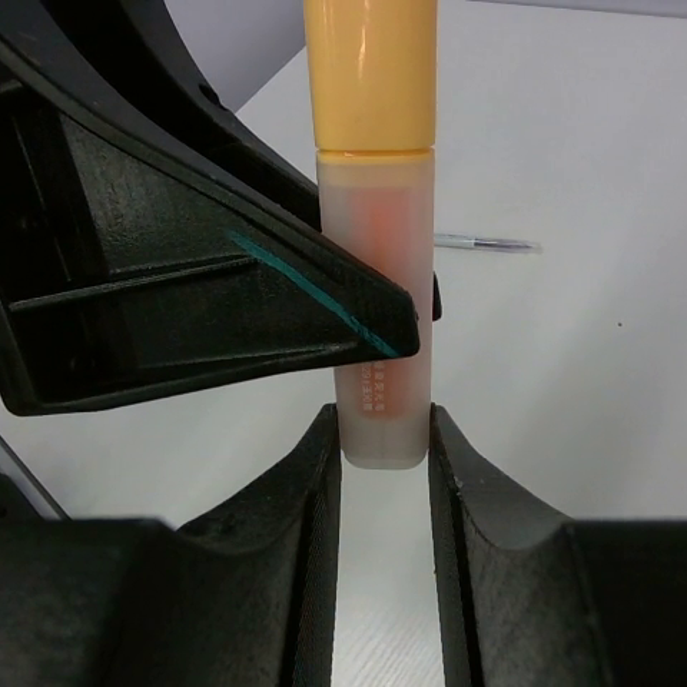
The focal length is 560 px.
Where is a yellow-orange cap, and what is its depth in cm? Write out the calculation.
Pixel: (371, 46)
Edge pixels: (311, 76), (434, 76)
Size in the image = 434 − 311 = 123 px
Physical size ≈ 2.3 cm
Depth = focal length × physical size / size in the image = 560 × 2.3 / 123 = 10.5 cm
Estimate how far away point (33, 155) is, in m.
0.110
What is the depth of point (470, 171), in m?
0.519
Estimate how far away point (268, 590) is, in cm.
5.7
